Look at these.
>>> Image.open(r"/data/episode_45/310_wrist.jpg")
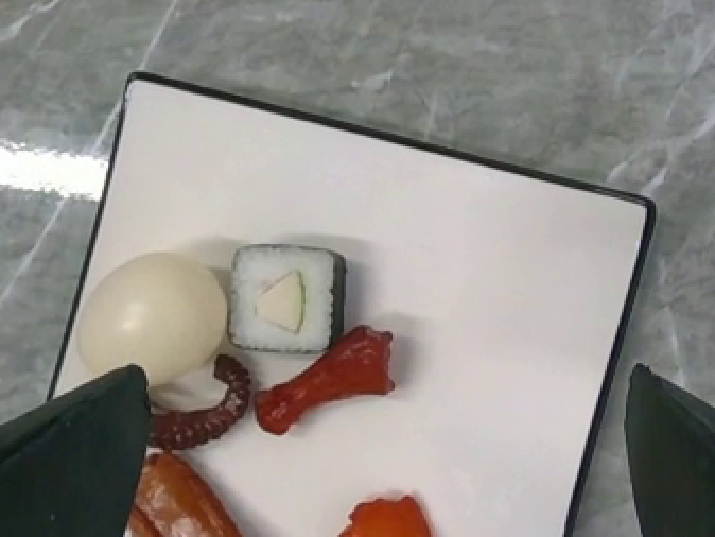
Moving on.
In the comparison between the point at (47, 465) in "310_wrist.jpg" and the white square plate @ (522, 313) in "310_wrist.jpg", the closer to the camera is the point at (47, 465) in "310_wrist.jpg".
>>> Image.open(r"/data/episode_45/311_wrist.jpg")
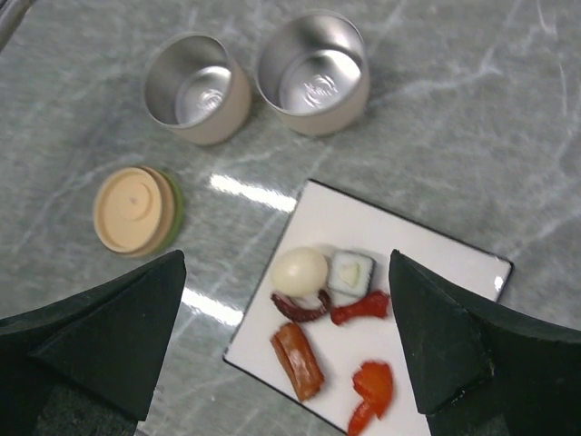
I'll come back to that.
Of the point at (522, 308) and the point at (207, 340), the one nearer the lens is the point at (522, 308).
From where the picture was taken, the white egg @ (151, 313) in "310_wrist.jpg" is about 30.9 centimetres away.
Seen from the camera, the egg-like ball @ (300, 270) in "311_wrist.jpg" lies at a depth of 34.5 centimetres.
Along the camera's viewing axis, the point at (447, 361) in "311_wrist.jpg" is 9.0 centimetres out.
